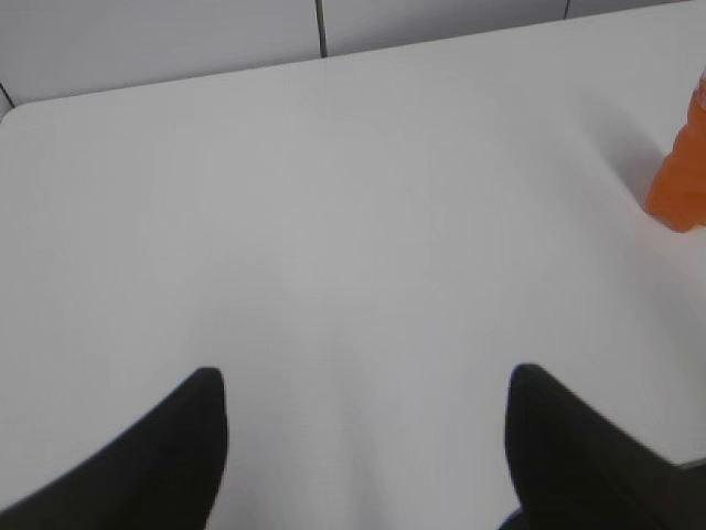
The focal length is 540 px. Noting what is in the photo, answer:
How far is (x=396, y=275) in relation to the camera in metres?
0.391

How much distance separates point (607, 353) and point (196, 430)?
30.7 cm

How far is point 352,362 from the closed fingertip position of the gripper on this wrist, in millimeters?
230

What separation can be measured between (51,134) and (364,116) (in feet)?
0.986

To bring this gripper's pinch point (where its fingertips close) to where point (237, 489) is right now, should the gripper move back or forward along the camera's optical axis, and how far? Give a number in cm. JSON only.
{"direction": "forward", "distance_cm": 17.9}

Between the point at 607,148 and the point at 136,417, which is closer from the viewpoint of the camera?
the point at 136,417

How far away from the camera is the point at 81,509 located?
69 millimetres

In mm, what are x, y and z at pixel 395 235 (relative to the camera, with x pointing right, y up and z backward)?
(30, 11, -417)

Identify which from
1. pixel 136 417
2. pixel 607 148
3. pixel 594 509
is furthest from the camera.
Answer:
pixel 607 148

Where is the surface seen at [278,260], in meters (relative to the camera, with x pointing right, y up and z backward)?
(-0.058, -0.008, -0.405)

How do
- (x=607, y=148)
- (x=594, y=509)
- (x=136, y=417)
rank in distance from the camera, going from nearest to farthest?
1. (x=594, y=509)
2. (x=136, y=417)
3. (x=607, y=148)

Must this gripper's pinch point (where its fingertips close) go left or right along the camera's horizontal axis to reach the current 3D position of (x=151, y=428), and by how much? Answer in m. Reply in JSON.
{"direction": "left", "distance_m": 0.036}

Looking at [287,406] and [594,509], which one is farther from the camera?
[287,406]

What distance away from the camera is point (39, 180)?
1.566 feet

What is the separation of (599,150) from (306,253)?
271 millimetres

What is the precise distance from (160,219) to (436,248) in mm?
222

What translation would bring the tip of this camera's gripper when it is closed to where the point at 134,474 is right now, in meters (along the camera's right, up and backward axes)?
(-0.034, 0.000, 0.042)

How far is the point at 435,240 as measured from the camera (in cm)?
41.2

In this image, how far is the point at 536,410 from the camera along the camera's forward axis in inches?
4.01

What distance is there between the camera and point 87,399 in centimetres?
33.7

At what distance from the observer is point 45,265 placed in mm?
411

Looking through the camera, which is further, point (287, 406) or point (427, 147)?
point (427, 147)

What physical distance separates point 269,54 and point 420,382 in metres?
0.412

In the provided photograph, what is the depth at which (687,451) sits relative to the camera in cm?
30.0

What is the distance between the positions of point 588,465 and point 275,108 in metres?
0.497

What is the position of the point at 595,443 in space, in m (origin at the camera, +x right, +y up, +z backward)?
(0.037, -0.030, -0.085)

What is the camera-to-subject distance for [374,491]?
0.296 meters
